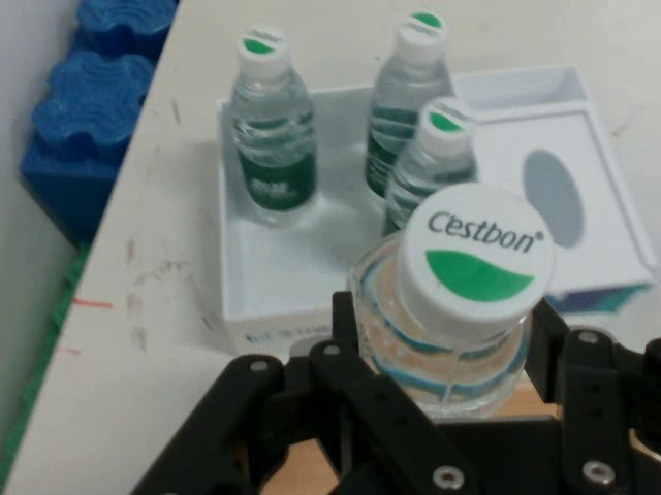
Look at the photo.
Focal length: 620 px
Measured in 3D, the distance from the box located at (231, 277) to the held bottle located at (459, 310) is 13.2 inches.
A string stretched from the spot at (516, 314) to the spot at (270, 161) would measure 12.7 inches.
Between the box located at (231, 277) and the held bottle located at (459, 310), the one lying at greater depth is the box.
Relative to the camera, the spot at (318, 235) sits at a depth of 20.9 inches.
